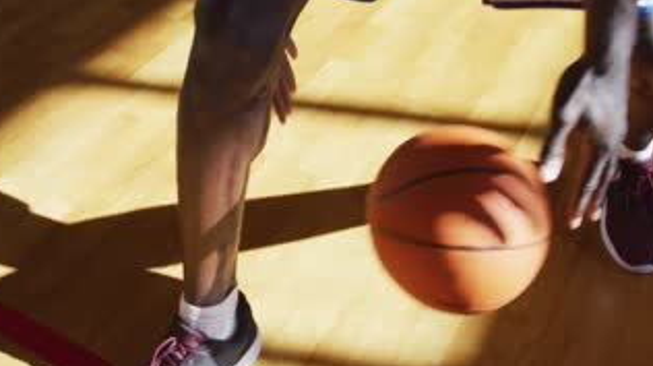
additional distance the sneaker at pixel [635, 218] beyond the orange basketball at pixel [459, 220] = 0.41 m
depth reading for the point at [129, 216] = 2.23 m
depth at the white sock at pixel [211, 317] = 1.88 m
distance from camera to the point at [118, 172] = 2.33 m
distance camera to the point at [7, 305] = 2.06 m
depth at the point at [96, 209] = 2.25 m
the orange basketball at pixel [459, 220] / the white sock at pixel [211, 317] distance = 0.38 m
